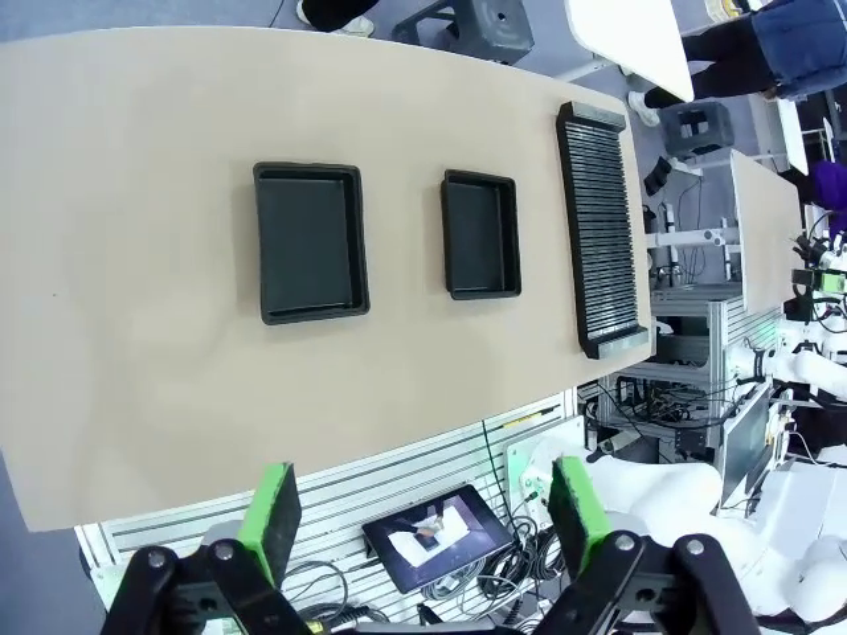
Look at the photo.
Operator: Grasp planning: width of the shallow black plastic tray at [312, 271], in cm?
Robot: about 13.0 cm
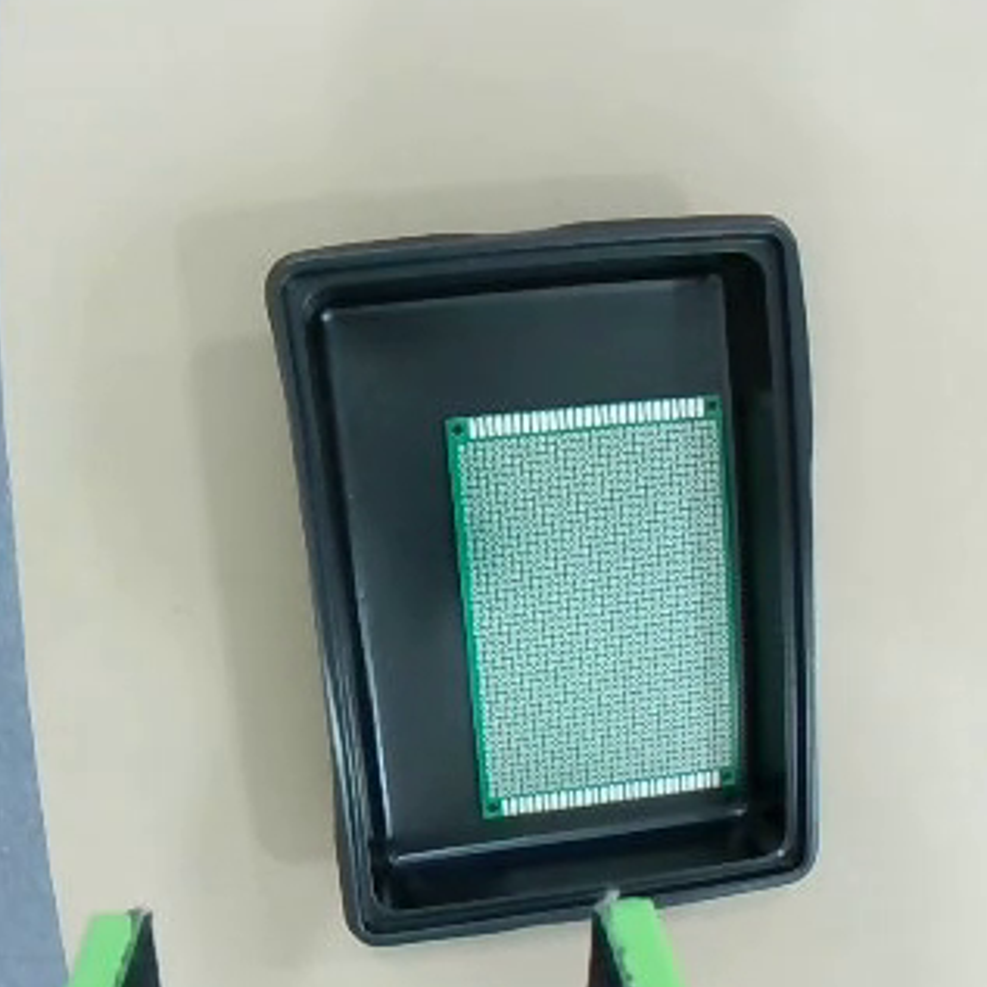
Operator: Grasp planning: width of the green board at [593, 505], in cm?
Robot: about 8.0 cm
